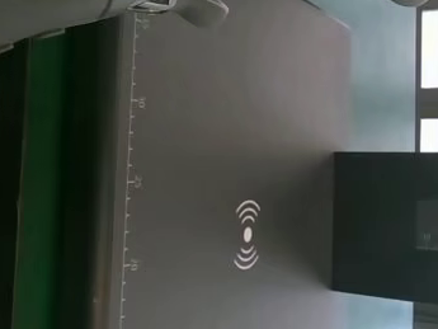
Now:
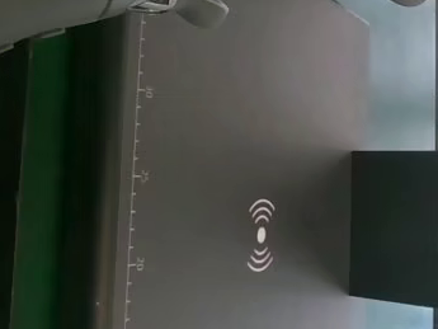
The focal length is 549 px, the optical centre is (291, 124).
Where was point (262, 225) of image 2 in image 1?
[248, 225]
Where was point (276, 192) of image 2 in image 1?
[261, 193]
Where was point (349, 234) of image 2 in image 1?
[332, 231]
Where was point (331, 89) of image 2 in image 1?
[314, 93]
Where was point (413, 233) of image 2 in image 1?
[392, 230]
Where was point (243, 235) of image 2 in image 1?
[230, 235]
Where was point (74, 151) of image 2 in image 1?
[71, 159]
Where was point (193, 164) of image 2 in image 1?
[183, 169]
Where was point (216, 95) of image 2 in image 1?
[204, 103]
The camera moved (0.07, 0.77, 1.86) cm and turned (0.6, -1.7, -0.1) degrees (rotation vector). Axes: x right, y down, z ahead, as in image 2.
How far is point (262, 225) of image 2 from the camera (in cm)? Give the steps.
Same point in image 1: (248, 225)
Lens distortion: small
Without the rotation = (248, 225) rotated by (-0.6, 1.7, 0.1) degrees = (264, 231)
Shift in y = 231 - 225 = 6 px, too small to triangulate
Depth by eye ≈ 37.6 cm
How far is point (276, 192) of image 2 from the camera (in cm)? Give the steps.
Same point in image 1: (261, 193)
Lens distortion: small
Without the rotation = (261, 193) rotated by (-0.6, 1.7, 0.1) degrees = (277, 199)
Shift in y = 199 - 192 = 7 px, too small to triangulate
Depth by eye ≈ 39.3 cm
